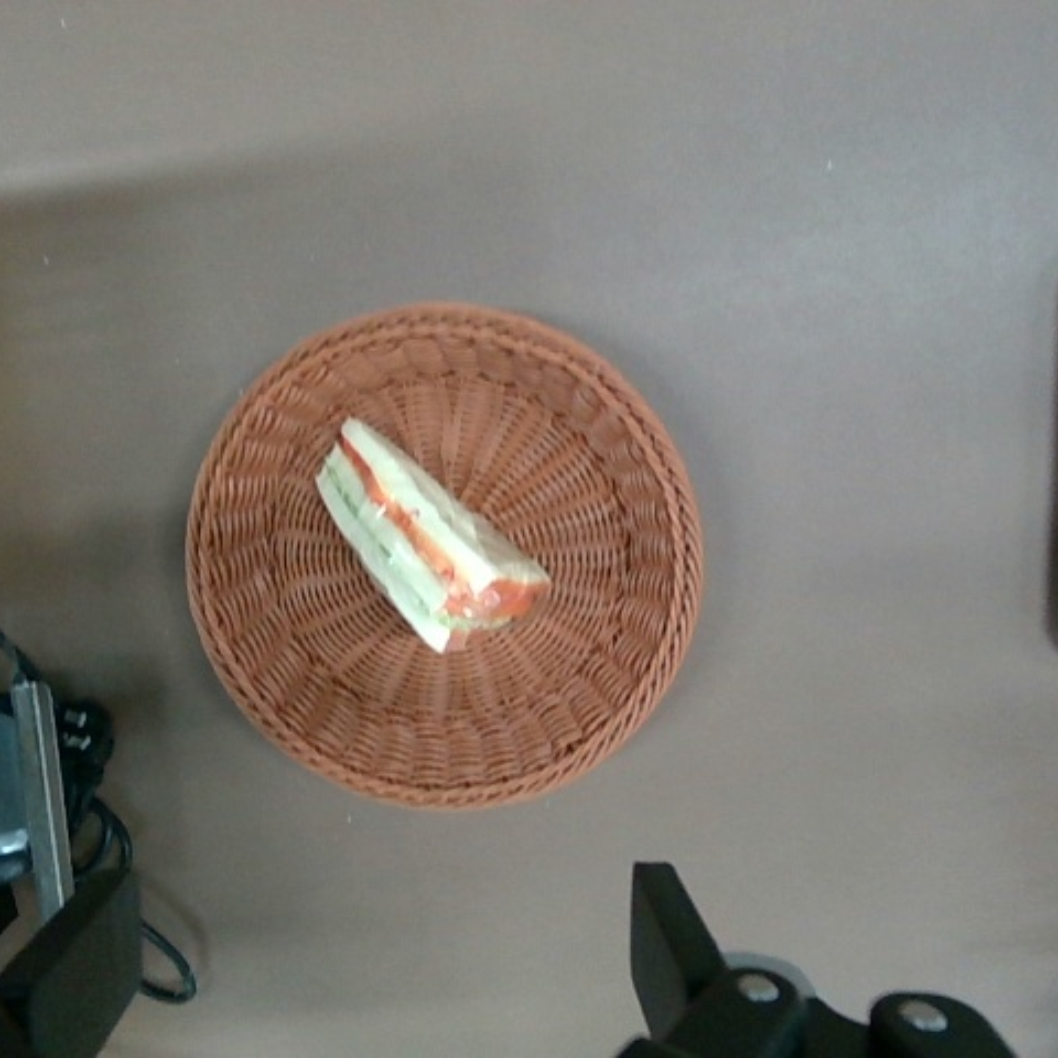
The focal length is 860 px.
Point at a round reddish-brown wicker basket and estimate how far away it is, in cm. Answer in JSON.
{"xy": [281, 662], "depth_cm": 51.1}
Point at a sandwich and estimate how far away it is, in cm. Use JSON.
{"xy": [426, 541], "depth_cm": 44.5}
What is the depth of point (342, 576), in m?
0.517
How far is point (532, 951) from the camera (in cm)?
56.2
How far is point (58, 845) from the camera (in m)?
0.454
